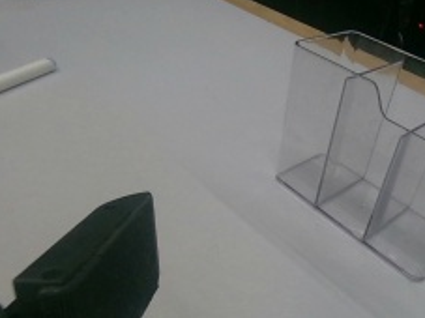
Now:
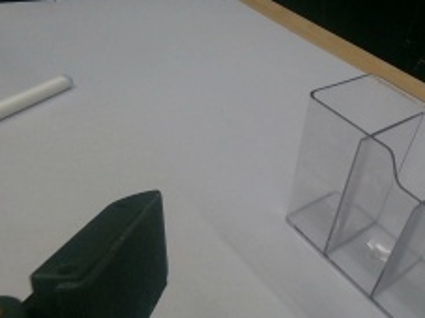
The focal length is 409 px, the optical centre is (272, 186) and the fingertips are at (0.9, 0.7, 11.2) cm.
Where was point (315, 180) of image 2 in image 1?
[301, 144]
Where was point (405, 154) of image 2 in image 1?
[391, 93]
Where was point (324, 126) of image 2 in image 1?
[310, 70]
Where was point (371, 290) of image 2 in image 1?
[363, 235]
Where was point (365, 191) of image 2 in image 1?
[350, 146]
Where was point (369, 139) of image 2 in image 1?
[356, 77]
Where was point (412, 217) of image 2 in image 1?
[400, 146]
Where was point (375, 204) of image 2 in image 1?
[361, 160]
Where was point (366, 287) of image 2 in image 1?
[357, 232]
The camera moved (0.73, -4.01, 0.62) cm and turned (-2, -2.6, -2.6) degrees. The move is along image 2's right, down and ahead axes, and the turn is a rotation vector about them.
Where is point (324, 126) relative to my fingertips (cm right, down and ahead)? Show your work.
Same point in image 1: (310, 70)
Lens distortion: small
Corrected for the turn = (310, 70) rotated by (2, 2.6, 2.6) degrees = (335, 56)
Disparity in y = 56 - 126 = -70 px
Pixels from centre = 56 - 186 = -130 px
Depth = (focal length · move down - pixels from centre · move ahead) / disparity = (409 · (-4.01) - (-130) · 0.62) / (-70) = (-1640.09 - (-80.6)) / (-70) = -1559.49 / (-70) = 22.3 cm
Right of the camera = (x - centre x) · depth / focal length = (324 - 272) · 22.3 / 409 = 2.8 cm
Down from the camera = (y - centre y) · depth / focal length = (126 - 186) · 22.3 / 409 = -3.3 cm
Offset = (right, down, depth) - fingertips = (2.8, -3.3, 22.3) - (0.9, 0.7, 11.2) = (1.9, -4.0, 11.1) cm
Would closing now pinch that exact spot? no
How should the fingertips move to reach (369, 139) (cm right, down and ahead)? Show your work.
Same point in image 1: (356, 77)
Lens distortion: small
Corrected for the turn = (356, 77) rotated by (2, 2.6, 2.6) degrees = (382, 65)
Disparity in y = 65 - 139 = -74 px
Pixels from centre = 65 - 186 = -121 px
Depth = (focal length · move down - pixels from centre · move ahead) / disparity = (409 · (-4.01) - (-121) · 0.62) / (-74) = (-1640.09 - (-75.02)) / (-74) = -1565.07 / (-74) = 21.1 cm
Right of the camera = (x - centre x) · depth / focal length = (369 - 272) · 21.1 / 409 = 5.0 cm
Down from the camera = (y - centre y) · depth / focal length = (139 - 186) · 21.1 / 409 = -2.4 cm
Offset = (right, down, depth) - fingertips = (5.0, -2.4, 21.1) - (0.9, 0.7, 11.2) = (4.1, -3.1, 9.9) cm
Would closing now pinch that exact spot? no
